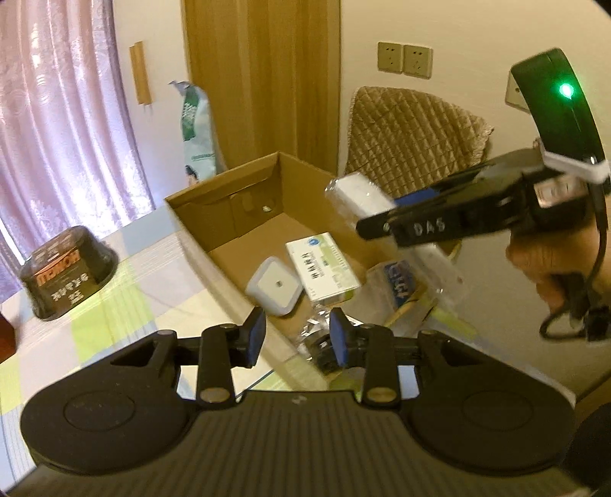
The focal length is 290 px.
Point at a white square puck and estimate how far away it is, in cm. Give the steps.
Pixel: (273, 286)
Edge pixels: (255, 270), (295, 306)
Span in pixels = sqrt((295 - 255)**2 + (306 - 270)**2) = 54 px
Real span ~ 6.8 cm
Distance = focal length * real span / span in pixels = 290 * 6.8 / 54 = 36.5 cm
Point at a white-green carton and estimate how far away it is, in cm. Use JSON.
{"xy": [322, 265], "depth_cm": 39.4}
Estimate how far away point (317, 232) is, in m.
0.486
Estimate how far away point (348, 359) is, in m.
0.097
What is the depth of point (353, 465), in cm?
4.0
